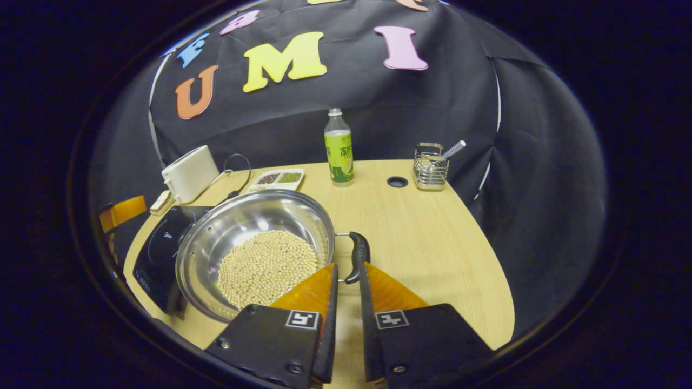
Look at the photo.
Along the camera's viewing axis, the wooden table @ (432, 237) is 27.3 cm out.
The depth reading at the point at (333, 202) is 39.3 cm.
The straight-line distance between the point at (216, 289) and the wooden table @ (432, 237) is 37.9 cm.
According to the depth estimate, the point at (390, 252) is 26.0 cm from the camera.
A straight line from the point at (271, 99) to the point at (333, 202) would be 56.3 cm long.
